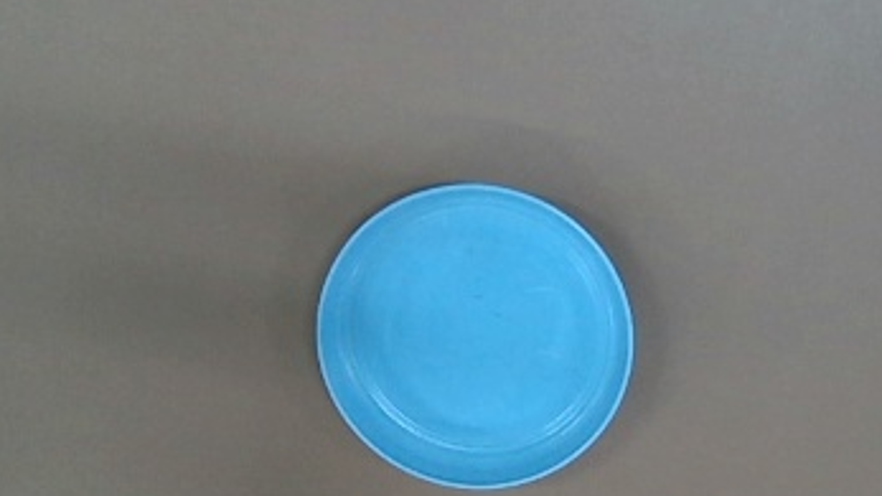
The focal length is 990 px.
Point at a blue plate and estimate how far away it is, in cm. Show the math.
Position in the image: (476, 311)
Edges: (318, 335), (631, 335)
Apparent size = 631 − 318 = 313 px
Real size ≈ 19.7 cm
Distance from the camera = focal length × real size / apparent size = 990 × 19.7 / 313 = 62.3 cm
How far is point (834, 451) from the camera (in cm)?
64.7
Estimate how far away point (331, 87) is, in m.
0.600
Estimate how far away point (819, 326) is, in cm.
62.5
